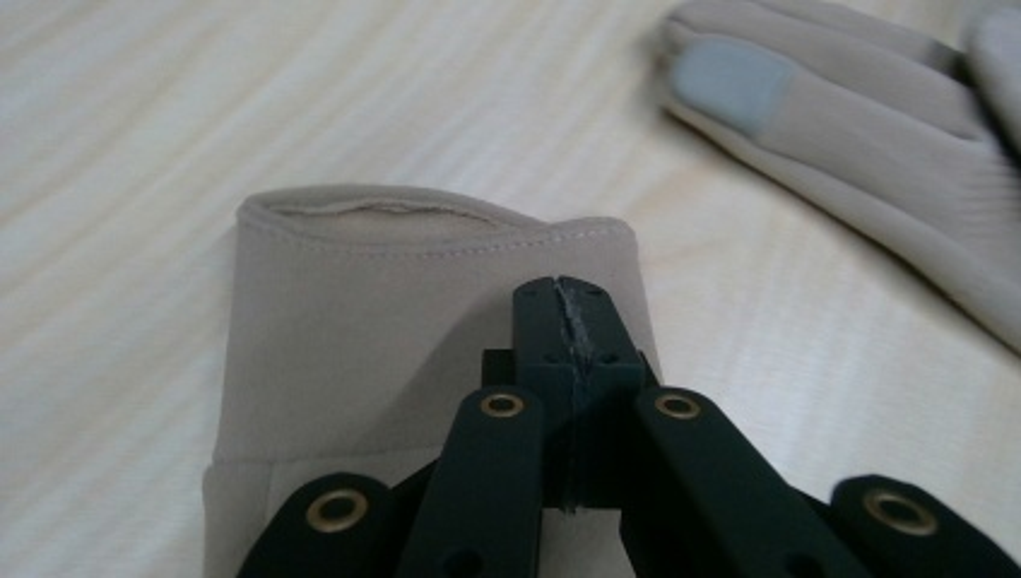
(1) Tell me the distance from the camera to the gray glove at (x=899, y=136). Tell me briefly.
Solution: About 12.5 cm.
